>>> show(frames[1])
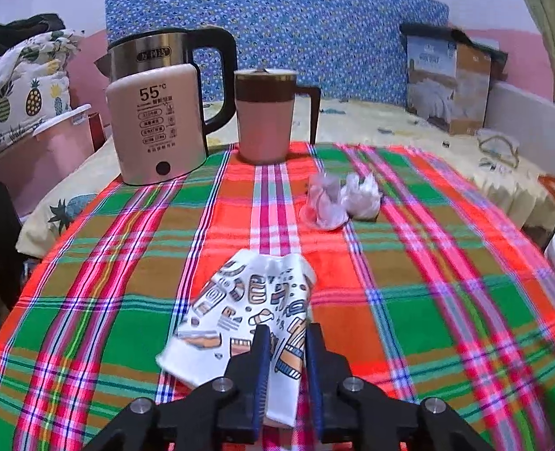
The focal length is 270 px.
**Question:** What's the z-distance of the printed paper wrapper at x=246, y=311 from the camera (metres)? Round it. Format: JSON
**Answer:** {"value_m": 0.12}

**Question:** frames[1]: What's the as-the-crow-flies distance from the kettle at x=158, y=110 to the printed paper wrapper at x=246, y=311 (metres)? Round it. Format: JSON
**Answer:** {"value_m": 0.29}

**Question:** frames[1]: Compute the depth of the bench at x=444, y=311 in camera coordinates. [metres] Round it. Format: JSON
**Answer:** {"value_m": 0.16}

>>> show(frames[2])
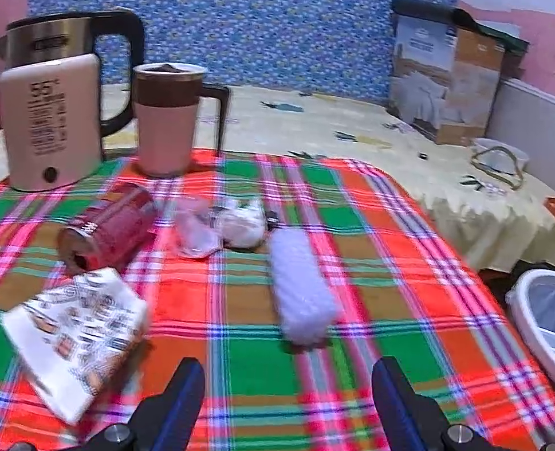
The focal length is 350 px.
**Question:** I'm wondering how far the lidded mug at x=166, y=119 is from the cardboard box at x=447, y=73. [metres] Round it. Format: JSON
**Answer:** {"value_m": 1.16}

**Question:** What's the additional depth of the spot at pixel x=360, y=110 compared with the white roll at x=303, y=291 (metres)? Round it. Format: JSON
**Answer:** {"value_m": 1.20}

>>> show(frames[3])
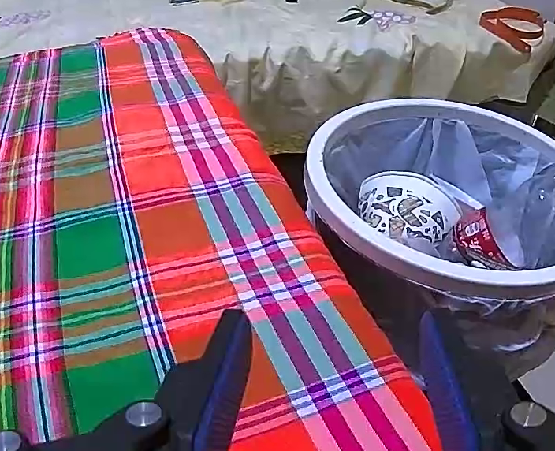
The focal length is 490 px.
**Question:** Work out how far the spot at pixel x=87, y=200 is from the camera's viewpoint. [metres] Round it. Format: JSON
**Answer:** {"value_m": 0.30}

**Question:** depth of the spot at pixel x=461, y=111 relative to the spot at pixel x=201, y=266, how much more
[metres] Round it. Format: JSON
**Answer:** {"value_m": 0.16}

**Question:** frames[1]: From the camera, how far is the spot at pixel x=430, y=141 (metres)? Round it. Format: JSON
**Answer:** {"value_m": 0.85}

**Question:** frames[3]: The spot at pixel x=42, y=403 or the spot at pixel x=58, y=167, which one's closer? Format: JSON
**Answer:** {"value": "spot at pixel x=42, y=403"}

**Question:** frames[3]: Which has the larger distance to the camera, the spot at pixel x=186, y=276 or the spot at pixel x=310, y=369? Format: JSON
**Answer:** {"value": "spot at pixel x=186, y=276"}

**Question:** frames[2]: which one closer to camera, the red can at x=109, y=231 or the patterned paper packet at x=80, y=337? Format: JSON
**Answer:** {"value": "patterned paper packet"}

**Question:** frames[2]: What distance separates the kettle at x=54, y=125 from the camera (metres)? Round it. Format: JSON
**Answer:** {"value_m": 0.34}

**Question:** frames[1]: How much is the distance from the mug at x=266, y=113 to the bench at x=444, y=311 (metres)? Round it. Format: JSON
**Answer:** {"value_m": 0.31}

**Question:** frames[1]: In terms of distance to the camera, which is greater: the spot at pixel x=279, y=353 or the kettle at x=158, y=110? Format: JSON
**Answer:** {"value": "kettle at x=158, y=110"}

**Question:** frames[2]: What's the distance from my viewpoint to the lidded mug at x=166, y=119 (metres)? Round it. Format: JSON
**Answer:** {"value_m": 0.38}

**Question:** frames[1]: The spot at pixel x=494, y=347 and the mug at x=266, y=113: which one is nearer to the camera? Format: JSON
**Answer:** {"value": "spot at pixel x=494, y=347"}

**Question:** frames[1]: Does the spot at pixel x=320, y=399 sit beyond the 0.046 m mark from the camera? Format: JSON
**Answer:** {"value": true}

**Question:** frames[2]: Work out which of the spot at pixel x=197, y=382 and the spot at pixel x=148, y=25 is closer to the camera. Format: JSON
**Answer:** {"value": "spot at pixel x=197, y=382"}

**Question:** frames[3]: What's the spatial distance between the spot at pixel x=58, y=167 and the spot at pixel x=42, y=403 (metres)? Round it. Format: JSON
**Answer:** {"value_m": 0.19}

